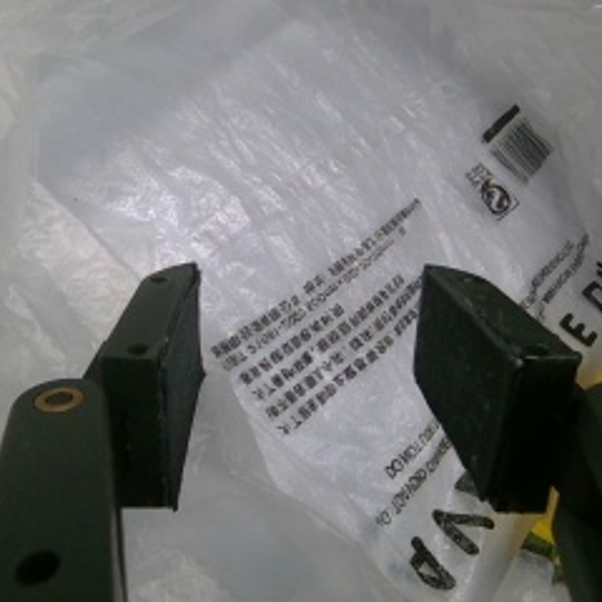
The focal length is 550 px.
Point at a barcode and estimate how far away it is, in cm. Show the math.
Position in the image: (520, 149)
Edges: (504, 132), (537, 166)
Size in the image = √((537 − 504)² + (166 − 132)²) = 47 px
Actual size ≈ 2.0 cm
Distance = focal length × actual size ÷ size in the image = 550 × 2.0 ÷ 47 = 23.4 cm
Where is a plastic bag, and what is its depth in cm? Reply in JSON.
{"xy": [6, 154], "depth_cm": 13.9}
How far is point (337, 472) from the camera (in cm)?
13.5
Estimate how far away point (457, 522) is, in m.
0.140
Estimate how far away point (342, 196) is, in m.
0.176
